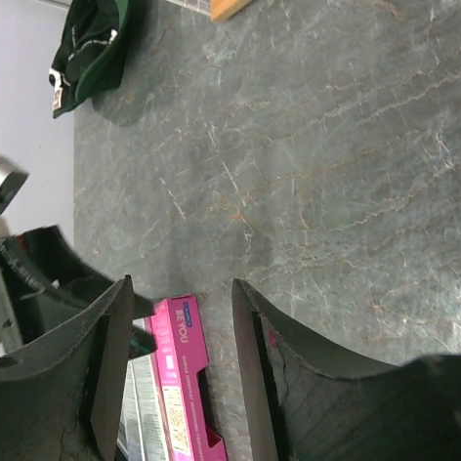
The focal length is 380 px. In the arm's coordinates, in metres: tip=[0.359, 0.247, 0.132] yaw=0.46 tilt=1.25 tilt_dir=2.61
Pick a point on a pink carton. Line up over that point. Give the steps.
Pink carton: pixel (182, 358)
Going straight down, the gripper lands at: (363, 277)
Error right in the picture ≈ -0.157 m
Error up in the picture ≈ -0.076 m
Picture right, in the arm's axes = (cos(yaw), sin(yaw)) = (cos(0.46), sin(0.46)) = (0.896, 0.444)
Picture up, in the arm's axes = (-sin(yaw), cos(yaw)) = (-0.444, 0.896)
Move = error right × picture right + error up × picture up = -0.157 × (0.896, 0.444) + (-0.076) × (-0.444, 0.896) = (-0.107, -0.138) m
Goal = tip + move = (0.359, 0.247) + (-0.107, -0.138) = (0.252, 0.109) m
Length of the move = √((-0.107)² + (-0.138)²) = 0.175 m
Lined up to begin with (within 0.02 m)? 0.175 ≥ 0.02, so no
